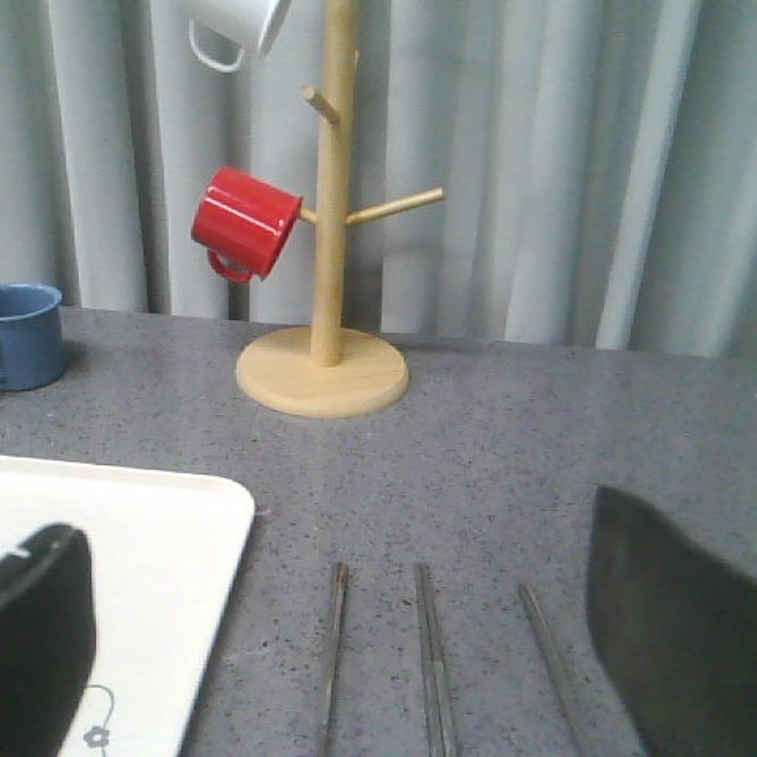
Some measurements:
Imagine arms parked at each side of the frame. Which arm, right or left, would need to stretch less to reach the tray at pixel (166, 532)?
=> Left
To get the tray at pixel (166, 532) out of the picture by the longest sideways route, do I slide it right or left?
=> Right
